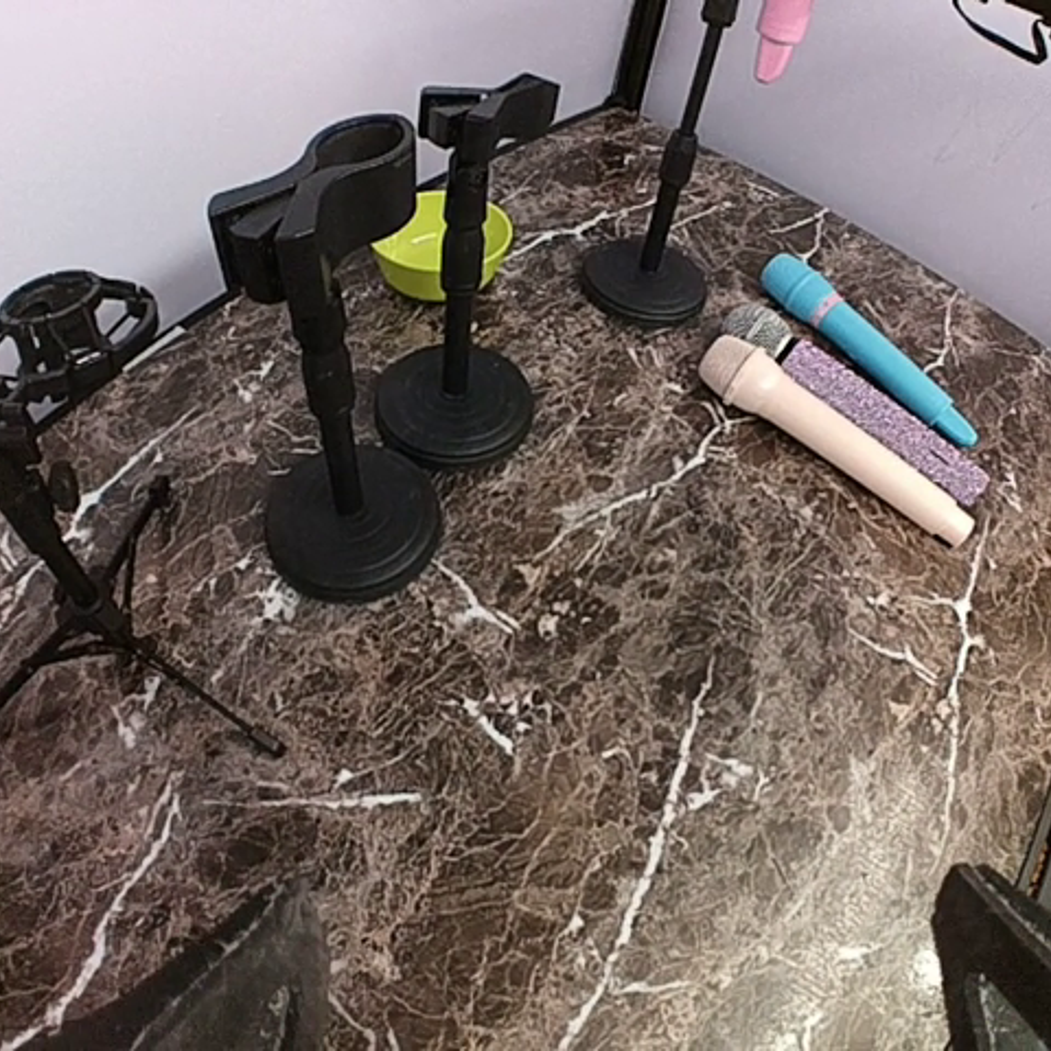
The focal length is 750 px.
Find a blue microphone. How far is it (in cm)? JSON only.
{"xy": [798, 285], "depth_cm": 61.5}
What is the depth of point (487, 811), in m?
0.362
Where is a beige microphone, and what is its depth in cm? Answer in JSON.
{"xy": [738, 371], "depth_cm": 52.6}
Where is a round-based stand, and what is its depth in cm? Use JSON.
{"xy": [331, 557], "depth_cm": 40.8}
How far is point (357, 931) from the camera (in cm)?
31.4
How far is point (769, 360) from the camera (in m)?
0.536
